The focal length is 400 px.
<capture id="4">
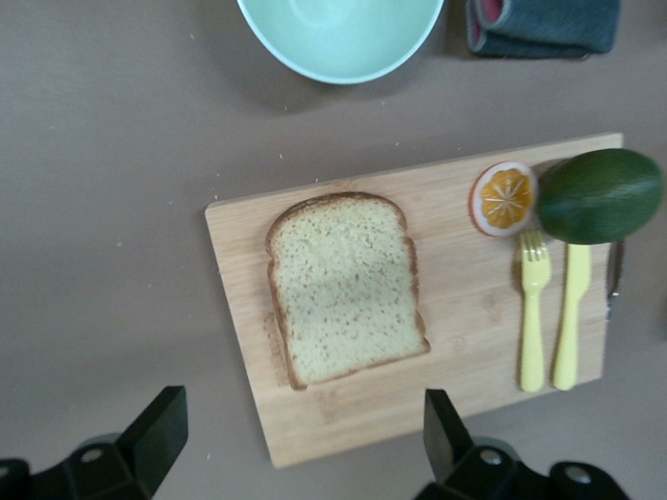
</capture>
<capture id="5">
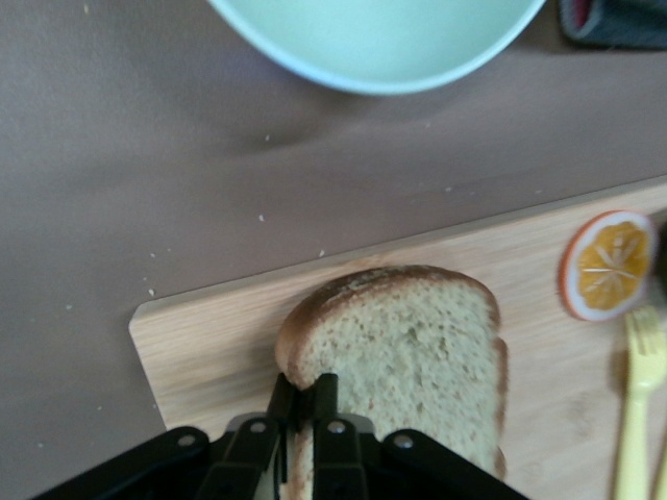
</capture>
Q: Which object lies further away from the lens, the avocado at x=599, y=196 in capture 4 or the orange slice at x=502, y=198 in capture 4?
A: orange slice
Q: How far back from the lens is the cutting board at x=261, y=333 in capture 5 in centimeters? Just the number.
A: 16.8
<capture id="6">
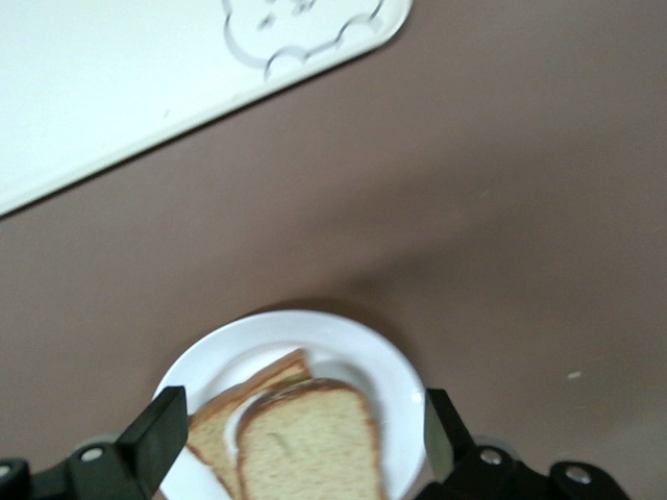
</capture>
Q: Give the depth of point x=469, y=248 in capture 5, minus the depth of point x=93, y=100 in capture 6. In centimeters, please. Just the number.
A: -10.0
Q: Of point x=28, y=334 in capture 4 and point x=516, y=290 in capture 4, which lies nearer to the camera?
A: point x=28, y=334 in capture 4
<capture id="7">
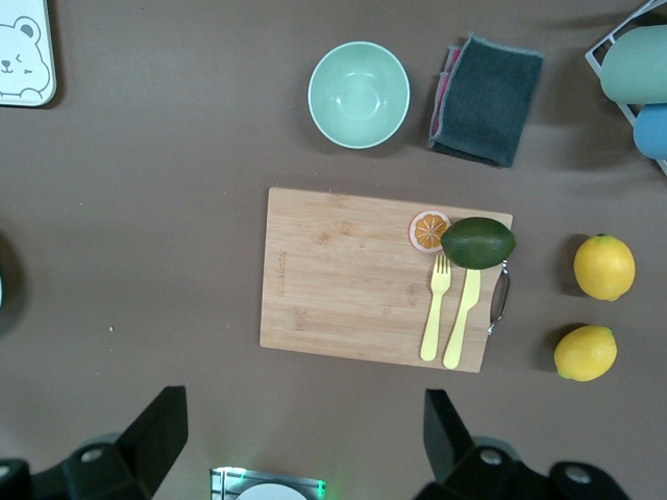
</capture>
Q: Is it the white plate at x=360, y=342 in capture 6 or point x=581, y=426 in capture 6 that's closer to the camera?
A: white plate at x=360, y=342 in capture 6
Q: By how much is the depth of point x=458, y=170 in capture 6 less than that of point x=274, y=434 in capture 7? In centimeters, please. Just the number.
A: 33.6
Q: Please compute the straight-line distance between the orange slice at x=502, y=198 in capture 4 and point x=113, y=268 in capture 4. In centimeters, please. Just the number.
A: 29.5
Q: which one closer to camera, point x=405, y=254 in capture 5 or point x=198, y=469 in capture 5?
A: point x=198, y=469 in capture 5
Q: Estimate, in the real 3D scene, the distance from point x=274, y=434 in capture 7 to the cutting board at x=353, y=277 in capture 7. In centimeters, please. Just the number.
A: 30.5
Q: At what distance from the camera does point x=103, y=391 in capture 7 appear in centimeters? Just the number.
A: 65.9
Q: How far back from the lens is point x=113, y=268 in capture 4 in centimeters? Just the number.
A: 29.0
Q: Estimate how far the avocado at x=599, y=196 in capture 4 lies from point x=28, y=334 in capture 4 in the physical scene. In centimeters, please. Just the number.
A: 41.3
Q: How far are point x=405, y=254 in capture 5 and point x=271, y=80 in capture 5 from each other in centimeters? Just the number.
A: 9.0
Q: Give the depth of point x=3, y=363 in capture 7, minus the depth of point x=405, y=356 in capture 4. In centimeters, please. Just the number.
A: 31.6
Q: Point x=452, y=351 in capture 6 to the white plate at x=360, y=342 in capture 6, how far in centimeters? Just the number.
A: 9.6
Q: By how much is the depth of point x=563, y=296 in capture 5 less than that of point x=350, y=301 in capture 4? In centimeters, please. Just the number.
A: 11.5
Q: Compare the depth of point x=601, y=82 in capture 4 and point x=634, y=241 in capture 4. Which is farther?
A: point x=634, y=241 in capture 4
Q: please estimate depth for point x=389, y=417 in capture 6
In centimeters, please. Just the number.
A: 34.3
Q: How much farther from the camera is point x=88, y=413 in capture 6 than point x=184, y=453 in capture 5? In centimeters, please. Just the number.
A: 23.5
